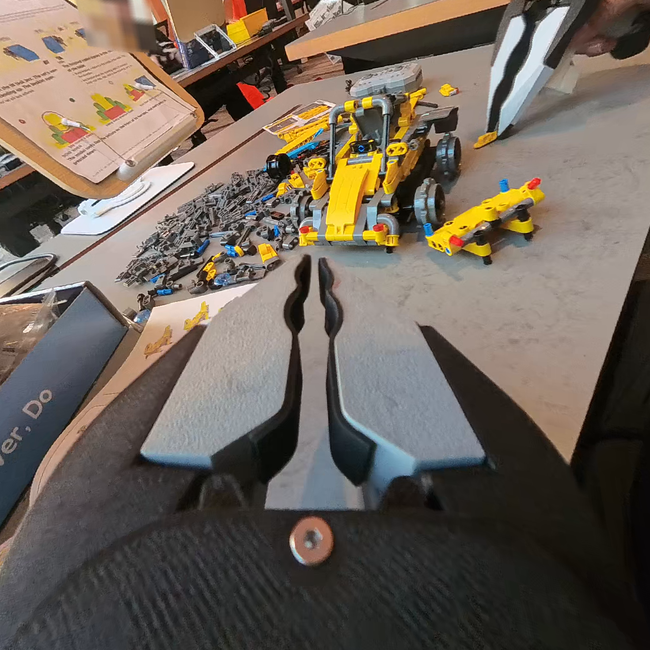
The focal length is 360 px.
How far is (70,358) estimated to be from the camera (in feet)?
0.867

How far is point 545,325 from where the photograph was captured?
195 mm

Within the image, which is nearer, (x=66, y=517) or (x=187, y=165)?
(x=66, y=517)

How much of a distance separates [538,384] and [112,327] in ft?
1.030

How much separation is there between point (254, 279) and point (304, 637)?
283 millimetres

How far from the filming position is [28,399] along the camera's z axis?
234mm

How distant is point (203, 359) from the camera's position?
85mm

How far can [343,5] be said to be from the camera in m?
2.749

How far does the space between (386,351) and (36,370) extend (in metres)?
0.260

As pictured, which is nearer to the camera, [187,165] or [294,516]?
[294,516]

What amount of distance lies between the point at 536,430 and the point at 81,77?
2.209 ft

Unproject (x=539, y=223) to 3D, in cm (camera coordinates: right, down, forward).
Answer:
(15.0, -7.3, 24.7)

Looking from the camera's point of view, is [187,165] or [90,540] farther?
[187,165]

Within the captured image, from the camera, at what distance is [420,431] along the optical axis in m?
0.071

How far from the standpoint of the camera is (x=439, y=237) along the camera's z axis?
0.802 ft

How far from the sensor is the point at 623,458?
0.225 meters

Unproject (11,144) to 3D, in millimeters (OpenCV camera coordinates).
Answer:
(-361, -209, 382)

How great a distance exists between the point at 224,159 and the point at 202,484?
2.100 ft

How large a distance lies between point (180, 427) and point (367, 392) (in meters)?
0.039

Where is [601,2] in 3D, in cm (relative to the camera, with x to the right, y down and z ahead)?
(22.7, -26.6, 27.4)

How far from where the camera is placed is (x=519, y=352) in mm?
189
